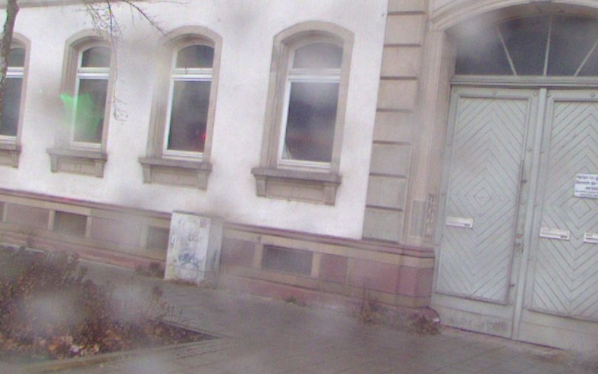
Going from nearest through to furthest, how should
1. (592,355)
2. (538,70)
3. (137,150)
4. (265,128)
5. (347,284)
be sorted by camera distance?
(592,355) < (538,70) < (347,284) < (265,128) < (137,150)

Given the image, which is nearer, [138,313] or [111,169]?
[138,313]

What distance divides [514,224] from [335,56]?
3.54 m

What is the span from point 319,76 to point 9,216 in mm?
7129

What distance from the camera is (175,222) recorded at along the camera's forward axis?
1165cm

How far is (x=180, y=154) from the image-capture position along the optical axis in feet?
41.1

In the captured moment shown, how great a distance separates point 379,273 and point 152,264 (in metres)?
4.15

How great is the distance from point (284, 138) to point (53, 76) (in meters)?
5.36

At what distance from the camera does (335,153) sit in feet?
34.7

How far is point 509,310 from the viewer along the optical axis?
950cm

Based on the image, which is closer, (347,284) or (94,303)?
(94,303)

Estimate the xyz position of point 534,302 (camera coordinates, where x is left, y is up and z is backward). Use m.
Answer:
(-2.99, -1.40, -9.30)

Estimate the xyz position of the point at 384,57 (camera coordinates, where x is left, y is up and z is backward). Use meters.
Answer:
(-1.17, 1.71, -10.30)

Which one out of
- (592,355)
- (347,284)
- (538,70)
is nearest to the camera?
(592,355)

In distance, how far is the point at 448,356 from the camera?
8.04m

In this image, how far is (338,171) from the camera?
10583 mm

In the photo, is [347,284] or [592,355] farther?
[347,284]

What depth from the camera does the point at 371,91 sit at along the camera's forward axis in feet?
34.0

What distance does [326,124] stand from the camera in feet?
35.2

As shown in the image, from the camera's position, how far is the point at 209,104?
11935 millimetres

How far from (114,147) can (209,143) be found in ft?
7.15

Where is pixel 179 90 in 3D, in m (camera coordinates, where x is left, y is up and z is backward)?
(2.00, 1.55, -12.75)

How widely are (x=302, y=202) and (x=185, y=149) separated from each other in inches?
100
